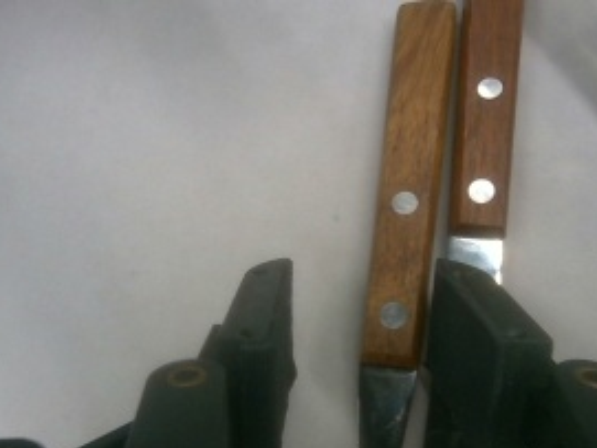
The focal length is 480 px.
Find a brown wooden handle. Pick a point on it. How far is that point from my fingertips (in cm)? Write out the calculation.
Where the fingertips would meet: pixel (356, 292), depth ≈ 11.2 cm
Brown wooden handle: pixel (424, 36), depth ≈ 12.4 cm
Ahead = object depth - fingertip depth = 12.4 - 11.2 = 1.2 cm
Right of the fingertips ≈ 1.9 cm
Down from the fingertips ≈ -6.6 cm
Straight-line distance = √(ahead² + right² + down²) = √(1.2² + 1.9² + (-6.6)²) = 7.0 cm
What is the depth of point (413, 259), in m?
0.11
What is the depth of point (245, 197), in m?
0.13
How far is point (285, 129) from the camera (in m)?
0.14
